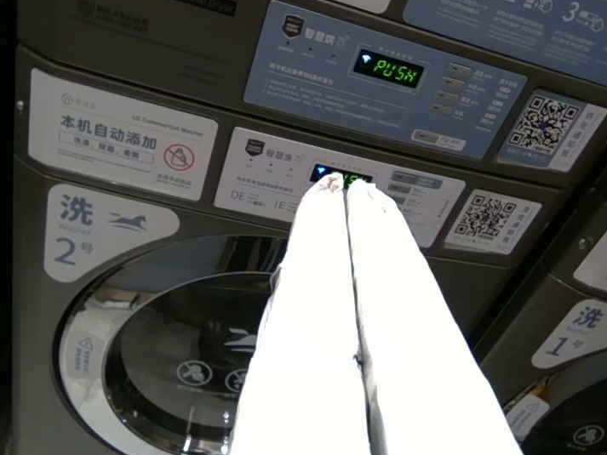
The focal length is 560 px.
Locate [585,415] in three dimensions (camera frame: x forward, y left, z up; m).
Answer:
(0.952, -0.479, -0.321)

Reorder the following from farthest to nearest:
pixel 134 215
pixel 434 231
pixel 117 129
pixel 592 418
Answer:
pixel 592 418, pixel 434 231, pixel 134 215, pixel 117 129

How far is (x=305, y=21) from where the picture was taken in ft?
1.713

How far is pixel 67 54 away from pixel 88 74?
0.082ft

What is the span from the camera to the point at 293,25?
523 millimetres

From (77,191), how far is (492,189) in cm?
48.2

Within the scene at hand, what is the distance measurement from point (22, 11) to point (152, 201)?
228 millimetres

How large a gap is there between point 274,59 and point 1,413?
0.857 metres

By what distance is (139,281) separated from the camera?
71.2cm

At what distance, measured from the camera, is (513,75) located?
580 millimetres

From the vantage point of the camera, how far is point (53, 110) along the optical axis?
564 millimetres

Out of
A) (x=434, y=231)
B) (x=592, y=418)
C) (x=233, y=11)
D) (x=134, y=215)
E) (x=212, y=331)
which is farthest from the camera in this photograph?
(x=592, y=418)

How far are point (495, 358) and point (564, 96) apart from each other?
1.447 ft

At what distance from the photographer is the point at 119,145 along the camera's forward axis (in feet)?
1.930

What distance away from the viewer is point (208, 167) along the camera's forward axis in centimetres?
61.1

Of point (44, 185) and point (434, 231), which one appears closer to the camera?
point (44, 185)

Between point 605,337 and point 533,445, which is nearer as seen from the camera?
point 605,337

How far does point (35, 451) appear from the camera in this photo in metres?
0.921

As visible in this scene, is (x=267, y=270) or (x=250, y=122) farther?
(x=267, y=270)

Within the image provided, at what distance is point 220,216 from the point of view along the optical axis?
2.133ft

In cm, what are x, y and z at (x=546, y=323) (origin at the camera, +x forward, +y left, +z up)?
(81.4, -35.1, -14.0)

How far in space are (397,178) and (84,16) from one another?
0.362m

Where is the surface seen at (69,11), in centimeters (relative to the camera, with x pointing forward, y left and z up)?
(50.5, 21.4, 19.7)
